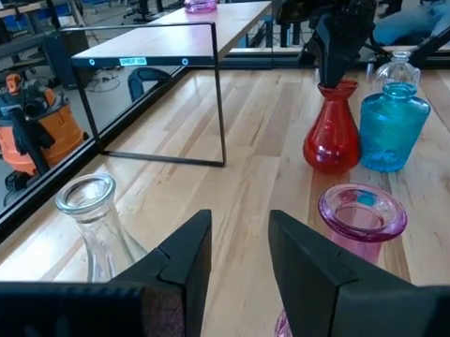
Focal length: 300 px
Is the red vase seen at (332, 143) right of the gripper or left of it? Right
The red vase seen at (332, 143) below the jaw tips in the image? No
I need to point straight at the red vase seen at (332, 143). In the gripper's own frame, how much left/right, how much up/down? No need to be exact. 125 millimeters to the right, then 36 millimeters down
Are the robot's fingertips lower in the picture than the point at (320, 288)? No
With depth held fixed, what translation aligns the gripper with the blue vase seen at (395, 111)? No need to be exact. 186 millimeters to the right, then 3 millimeters up
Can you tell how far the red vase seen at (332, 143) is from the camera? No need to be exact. Roughly 356 millimeters
